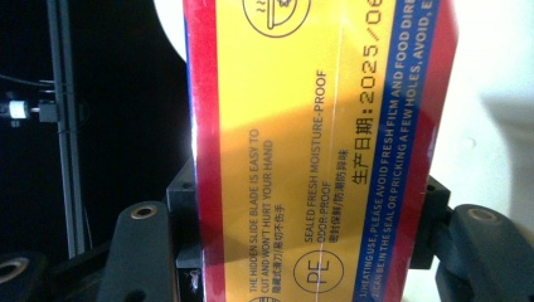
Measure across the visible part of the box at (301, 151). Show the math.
Actual size ≈ 5.6 cm
Edges: (195, 151), (432, 151)
Size in pixels = 432 - 195 = 237 px
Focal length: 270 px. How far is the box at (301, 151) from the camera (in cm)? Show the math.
Depth = focal length × actual size / size in pixels = 270 × 5.6 / 237 = 6.4 cm
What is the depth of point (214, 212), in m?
0.071
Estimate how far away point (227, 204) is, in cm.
7.0
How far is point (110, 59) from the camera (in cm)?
73.4
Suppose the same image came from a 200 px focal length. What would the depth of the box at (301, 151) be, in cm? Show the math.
Depth = focal length × actual size / size in pixels = 200 × 5.6 / 237 = 4.7 cm
